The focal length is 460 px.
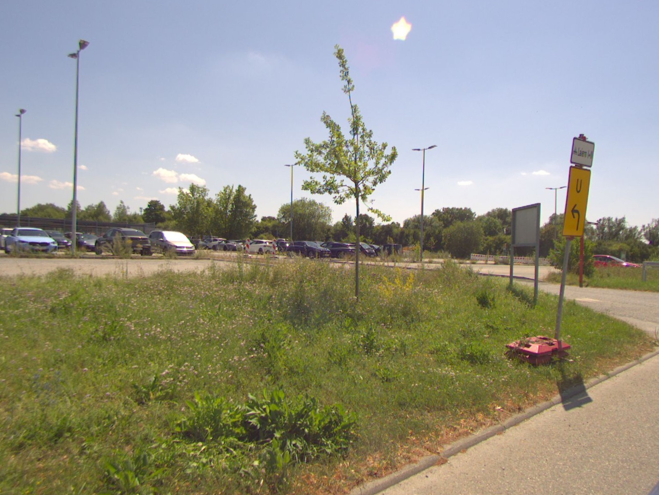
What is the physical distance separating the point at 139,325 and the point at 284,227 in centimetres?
7025

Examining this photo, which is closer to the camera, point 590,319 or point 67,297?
point 67,297

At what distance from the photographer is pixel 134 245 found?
25302 mm

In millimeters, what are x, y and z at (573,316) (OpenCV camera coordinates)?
(4871, 1333, 9293)

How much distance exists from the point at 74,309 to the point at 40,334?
954 mm

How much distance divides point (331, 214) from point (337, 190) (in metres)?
69.9

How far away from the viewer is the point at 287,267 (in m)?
10.1

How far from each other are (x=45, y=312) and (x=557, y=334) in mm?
7826

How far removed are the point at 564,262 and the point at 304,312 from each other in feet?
63.4

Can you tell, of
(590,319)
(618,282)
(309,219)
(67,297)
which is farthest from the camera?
(309,219)

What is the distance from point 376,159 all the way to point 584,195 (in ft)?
10.3

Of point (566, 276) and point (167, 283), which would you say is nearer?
point (167, 283)

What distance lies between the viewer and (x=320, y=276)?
30.7 feet

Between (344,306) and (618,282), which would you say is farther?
(618,282)

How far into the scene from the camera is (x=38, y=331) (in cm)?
526

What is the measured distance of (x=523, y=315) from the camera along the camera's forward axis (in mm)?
9065

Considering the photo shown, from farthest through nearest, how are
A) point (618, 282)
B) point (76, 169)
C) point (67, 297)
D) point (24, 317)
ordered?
point (76, 169) → point (618, 282) → point (67, 297) → point (24, 317)

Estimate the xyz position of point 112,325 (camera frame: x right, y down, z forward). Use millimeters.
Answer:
(-2593, 891, 5324)

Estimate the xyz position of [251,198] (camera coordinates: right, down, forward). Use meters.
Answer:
(-11.24, -6.84, 65.60)

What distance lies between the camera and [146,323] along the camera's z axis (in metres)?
5.69

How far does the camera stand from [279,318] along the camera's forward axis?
651 cm

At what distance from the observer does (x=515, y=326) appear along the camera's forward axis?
8106 mm

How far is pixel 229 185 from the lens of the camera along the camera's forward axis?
215ft
